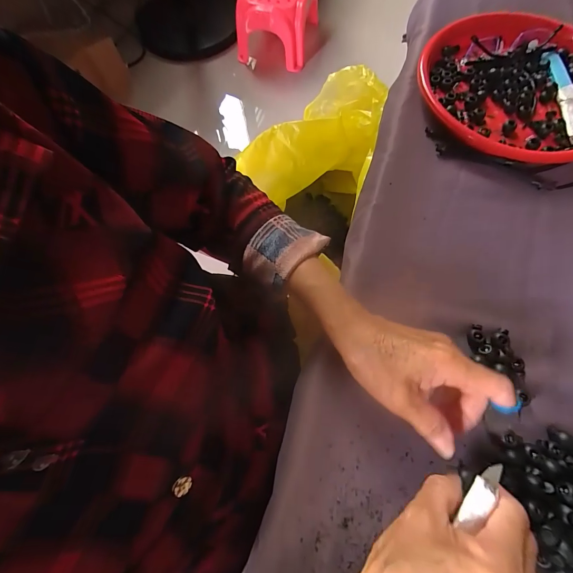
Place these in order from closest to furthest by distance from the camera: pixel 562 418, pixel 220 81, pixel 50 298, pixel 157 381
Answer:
1. pixel 50 298
2. pixel 157 381
3. pixel 562 418
4. pixel 220 81

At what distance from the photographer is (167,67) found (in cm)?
118.4

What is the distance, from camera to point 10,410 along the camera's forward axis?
0.157 m

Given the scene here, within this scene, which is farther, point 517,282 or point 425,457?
point 517,282

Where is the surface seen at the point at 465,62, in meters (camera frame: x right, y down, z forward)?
(0.252, -0.317, 0.422)

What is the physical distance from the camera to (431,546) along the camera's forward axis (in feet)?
0.672

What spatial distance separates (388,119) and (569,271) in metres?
0.290

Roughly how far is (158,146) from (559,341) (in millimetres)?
403

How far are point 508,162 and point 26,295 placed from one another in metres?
0.481

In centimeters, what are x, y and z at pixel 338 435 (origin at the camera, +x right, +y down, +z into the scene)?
(4.7, 13.3, 30.2)

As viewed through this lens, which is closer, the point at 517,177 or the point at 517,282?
the point at 517,282

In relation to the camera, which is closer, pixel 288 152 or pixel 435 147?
pixel 435 147

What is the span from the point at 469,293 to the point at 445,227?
7.8 cm

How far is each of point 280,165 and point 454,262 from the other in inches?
14.62

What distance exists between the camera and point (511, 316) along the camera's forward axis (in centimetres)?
32.5

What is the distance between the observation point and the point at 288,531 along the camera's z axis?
283mm

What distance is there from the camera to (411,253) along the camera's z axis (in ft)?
1.166

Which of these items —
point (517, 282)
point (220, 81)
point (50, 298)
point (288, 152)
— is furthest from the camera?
point (220, 81)

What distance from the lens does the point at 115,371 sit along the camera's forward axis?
0.193 m

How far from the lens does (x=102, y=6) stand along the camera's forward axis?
42.77 inches

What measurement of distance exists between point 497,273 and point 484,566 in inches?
10.01

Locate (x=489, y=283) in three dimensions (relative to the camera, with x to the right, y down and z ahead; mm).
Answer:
(215, -5, 336)

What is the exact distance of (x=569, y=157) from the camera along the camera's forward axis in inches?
14.03
